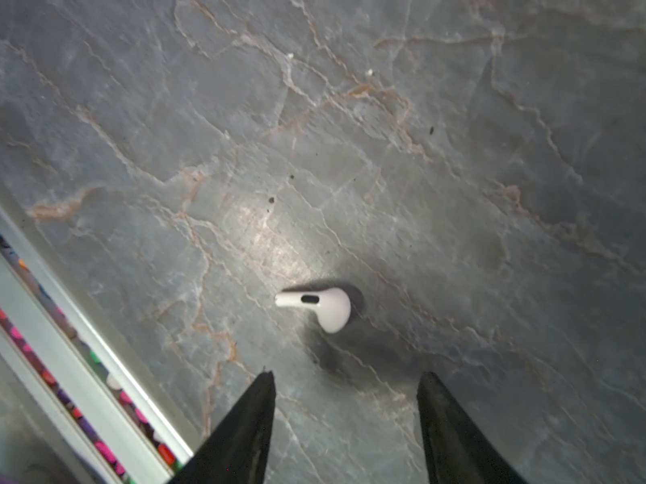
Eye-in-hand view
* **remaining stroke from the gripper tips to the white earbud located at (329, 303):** 2.0 cm.
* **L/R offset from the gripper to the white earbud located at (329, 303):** 0.5 cm to the left.
